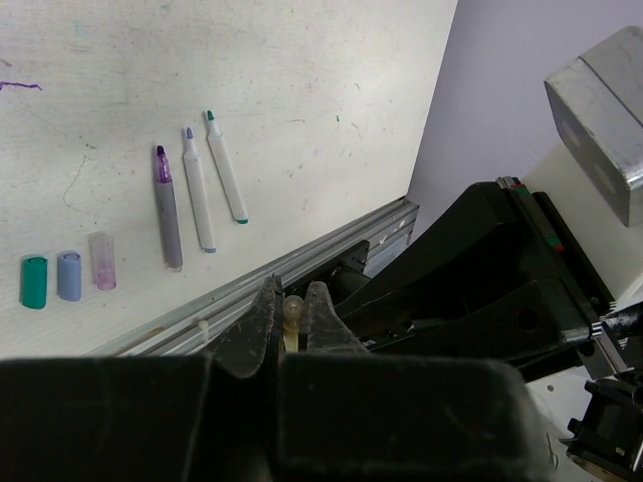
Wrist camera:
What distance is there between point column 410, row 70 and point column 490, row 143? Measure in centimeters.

That's roughly 21.8 centimeters.

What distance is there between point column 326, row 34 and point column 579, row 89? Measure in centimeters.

That's roughly 31.3 centimeters.

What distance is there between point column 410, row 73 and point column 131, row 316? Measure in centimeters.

That's roughly 46.3 centimeters.

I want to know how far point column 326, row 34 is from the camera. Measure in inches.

I'd say 14.5 inches.

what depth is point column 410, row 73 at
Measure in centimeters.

Around 53.9 centimeters.

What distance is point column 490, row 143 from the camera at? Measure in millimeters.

Somewhere near 660 millimeters.

